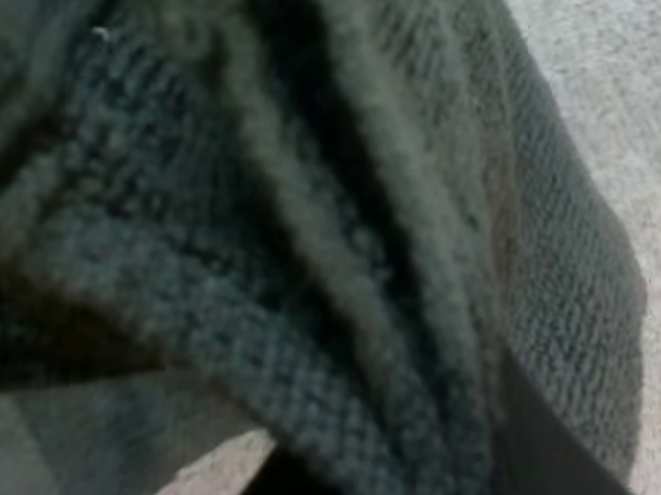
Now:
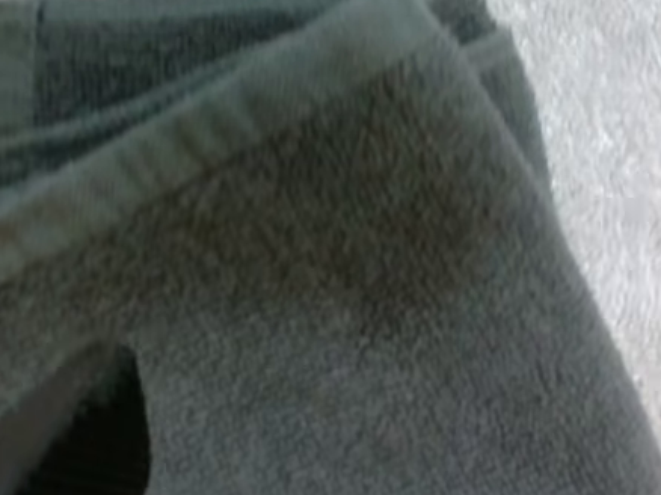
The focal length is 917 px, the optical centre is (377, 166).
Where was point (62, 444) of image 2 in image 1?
on the gripper
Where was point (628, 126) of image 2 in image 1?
out of view
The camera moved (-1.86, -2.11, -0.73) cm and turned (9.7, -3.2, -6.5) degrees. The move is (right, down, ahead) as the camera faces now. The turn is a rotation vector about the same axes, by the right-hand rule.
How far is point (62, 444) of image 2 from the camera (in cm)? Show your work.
Match in image 1: it moves with the camera, so can't triangulate
Depth by eye ≈ 7.7 cm
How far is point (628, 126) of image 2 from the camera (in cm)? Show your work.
Match in image 1: out of view, so can't triangulate
Depth by eye ≈ 23.7 cm
